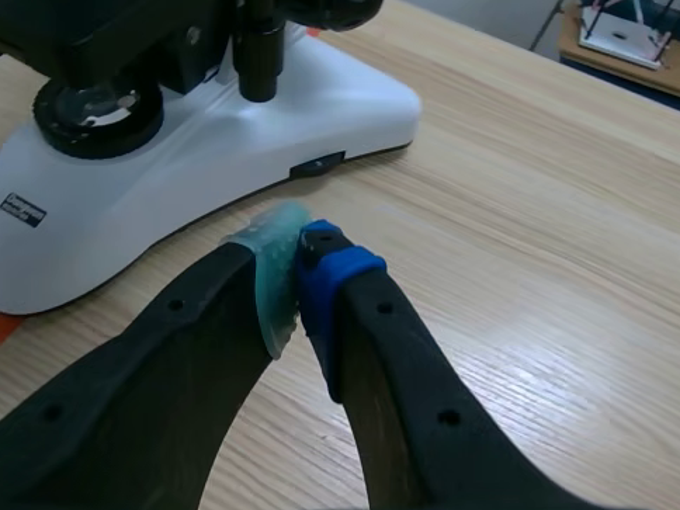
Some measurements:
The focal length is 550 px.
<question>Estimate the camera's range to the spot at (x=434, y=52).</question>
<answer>About 48.9cm.</answer>
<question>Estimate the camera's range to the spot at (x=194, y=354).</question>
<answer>About 8.9cm.</answer>
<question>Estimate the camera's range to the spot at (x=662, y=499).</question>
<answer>About 29.3cm.</answer>
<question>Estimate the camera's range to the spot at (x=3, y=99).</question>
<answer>About 39.2cm.</answer>
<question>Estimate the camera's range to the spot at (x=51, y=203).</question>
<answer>About 27.5cm.</answer>
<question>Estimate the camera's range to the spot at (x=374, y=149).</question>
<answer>About 38.6cm.</answer>
